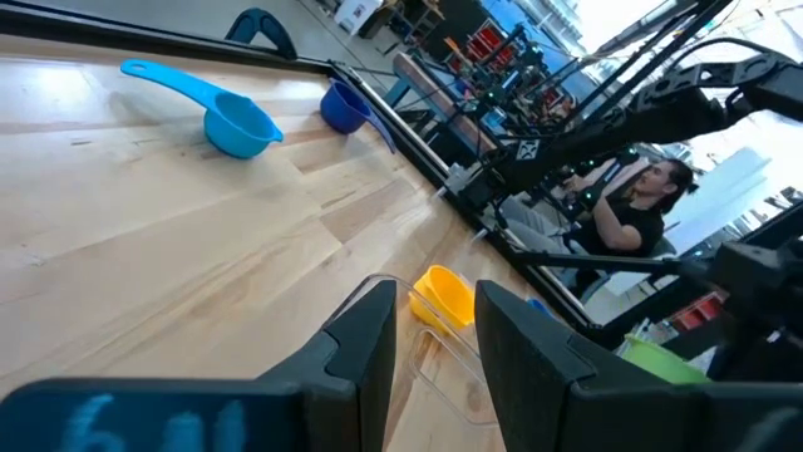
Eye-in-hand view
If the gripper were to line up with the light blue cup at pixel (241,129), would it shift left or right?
Left, that's it.

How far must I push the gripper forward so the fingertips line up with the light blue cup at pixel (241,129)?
275 mm more.

